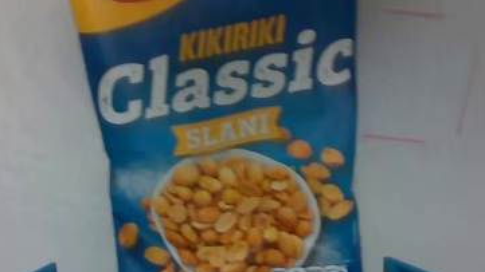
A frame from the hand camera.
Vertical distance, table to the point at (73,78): 0 cm.
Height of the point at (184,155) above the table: 3 cm.
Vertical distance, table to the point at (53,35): 0 cm.
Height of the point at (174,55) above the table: 3 cm.
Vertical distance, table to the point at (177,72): 3 cm.
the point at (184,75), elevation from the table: 3 cm.
